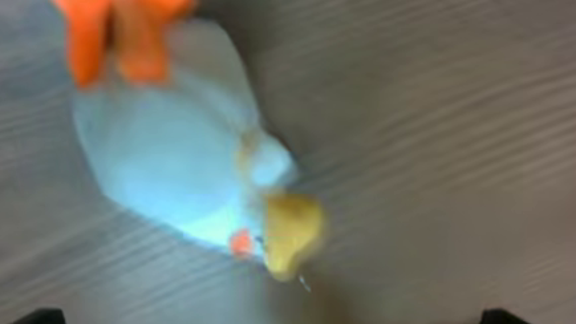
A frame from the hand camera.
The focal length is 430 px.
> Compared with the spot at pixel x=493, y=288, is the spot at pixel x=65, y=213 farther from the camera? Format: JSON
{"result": false}
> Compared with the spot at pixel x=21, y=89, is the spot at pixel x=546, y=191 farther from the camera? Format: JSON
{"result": true}
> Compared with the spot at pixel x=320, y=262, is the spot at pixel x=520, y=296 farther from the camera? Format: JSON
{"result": true}
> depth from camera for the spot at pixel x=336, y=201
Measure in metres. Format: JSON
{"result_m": 0.262}
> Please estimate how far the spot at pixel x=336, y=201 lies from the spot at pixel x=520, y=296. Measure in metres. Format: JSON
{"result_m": 0.192}
